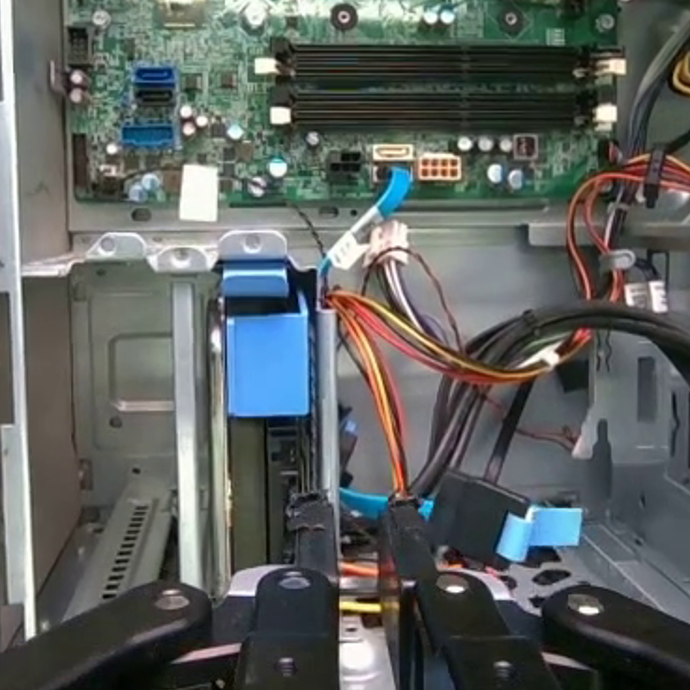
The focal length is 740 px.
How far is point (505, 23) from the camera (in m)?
0.334
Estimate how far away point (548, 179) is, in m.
0.341
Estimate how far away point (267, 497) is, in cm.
20.0
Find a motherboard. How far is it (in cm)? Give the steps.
Position in the image: (291, 27)
Opposite edges: (66, 4), (615, 4)
Span in pixels = 615 - 66 = 549 px
Physical span ~ 24.6 cm
Distance from the camera = focal length * physical span / span in pixels = 740 * 24.6 / 549 = 33.2 cm
